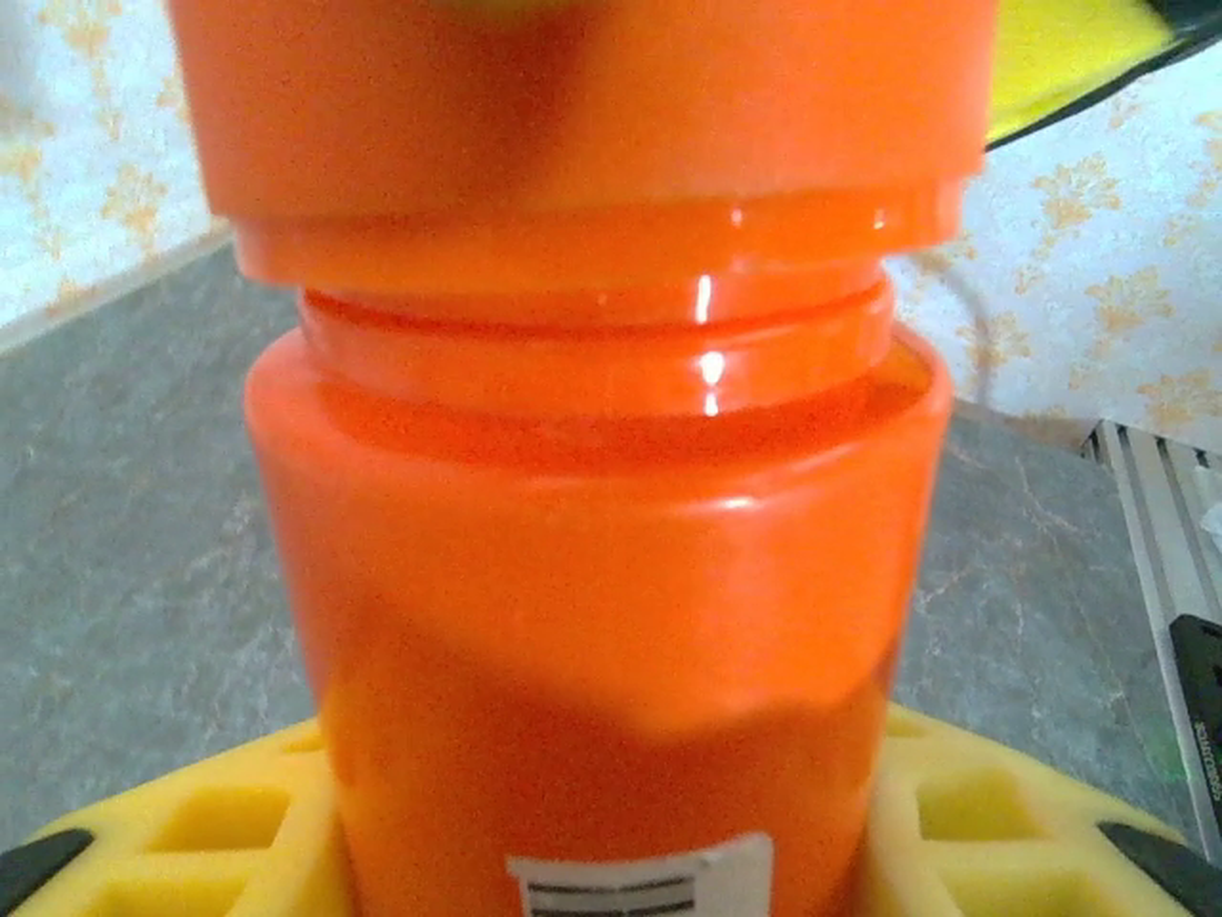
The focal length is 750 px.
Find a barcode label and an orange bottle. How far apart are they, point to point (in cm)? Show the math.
Barcode label: pixel (722, 879), depth: about 5.6 cm
Orange bottle: pixel (596, 419), depth: about 4.7 cm
Offset across the image: about 3.6 cm
Depth offset = 5.6 - 4.7 = 0.9 cm
Distance = sqrt(offset across the image^2 + depth offset^2) = sqrt(3.6^2 + 0.9^2) = 3.7 cm
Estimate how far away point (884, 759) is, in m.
0.072
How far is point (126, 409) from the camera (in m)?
0.442
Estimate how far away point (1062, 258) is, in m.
0.553
